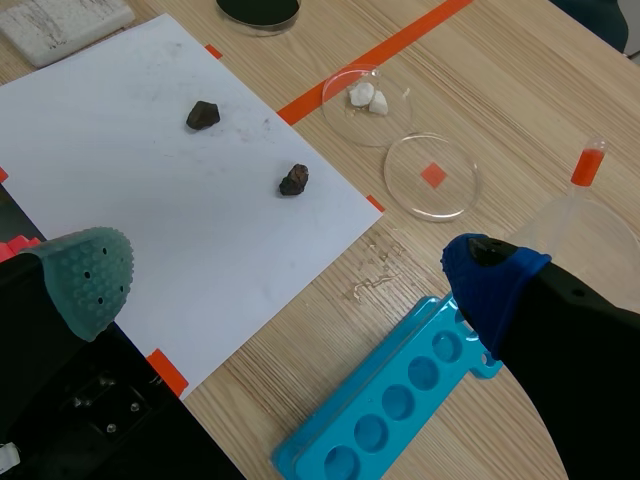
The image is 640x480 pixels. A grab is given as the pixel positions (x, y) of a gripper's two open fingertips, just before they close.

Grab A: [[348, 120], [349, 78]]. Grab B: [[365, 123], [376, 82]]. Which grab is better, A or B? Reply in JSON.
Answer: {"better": "B", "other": "slips"}

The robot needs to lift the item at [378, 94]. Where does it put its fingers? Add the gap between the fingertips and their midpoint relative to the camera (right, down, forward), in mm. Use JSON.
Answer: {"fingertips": [[365, 122], [366, 79]], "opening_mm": 54, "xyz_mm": [39, -135, 382]}

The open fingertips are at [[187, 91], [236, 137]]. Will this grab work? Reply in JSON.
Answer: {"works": true}

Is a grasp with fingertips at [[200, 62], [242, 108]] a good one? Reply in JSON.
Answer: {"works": false, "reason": "misses"}

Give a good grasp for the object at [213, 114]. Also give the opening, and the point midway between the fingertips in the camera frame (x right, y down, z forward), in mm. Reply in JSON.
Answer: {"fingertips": [[167, 131], [235, 108]], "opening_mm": 64, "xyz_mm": [-110, -105, 345]}

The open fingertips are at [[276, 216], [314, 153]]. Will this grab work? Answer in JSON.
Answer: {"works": true}

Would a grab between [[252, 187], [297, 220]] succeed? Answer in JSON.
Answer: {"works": false, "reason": "misses"}

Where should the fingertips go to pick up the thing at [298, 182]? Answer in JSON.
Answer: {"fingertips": [[279, 170], [312, 199]]}

